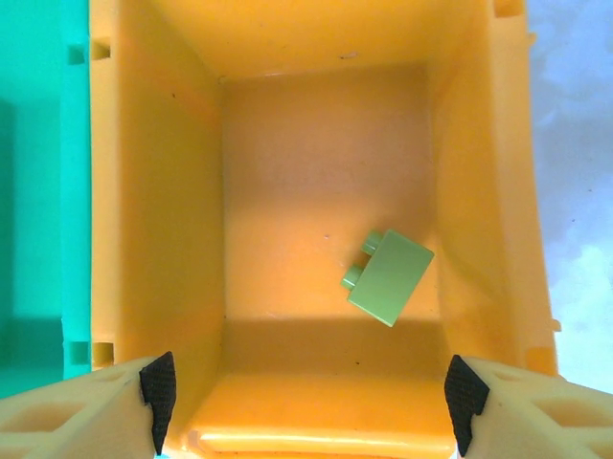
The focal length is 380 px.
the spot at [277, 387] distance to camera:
160 mm.
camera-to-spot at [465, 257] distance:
125 mm.
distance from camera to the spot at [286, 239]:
176 mm.
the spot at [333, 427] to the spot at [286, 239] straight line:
82 mm.
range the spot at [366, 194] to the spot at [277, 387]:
93 mm.
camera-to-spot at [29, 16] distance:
131 mm.
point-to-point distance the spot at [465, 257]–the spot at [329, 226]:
65 mm.
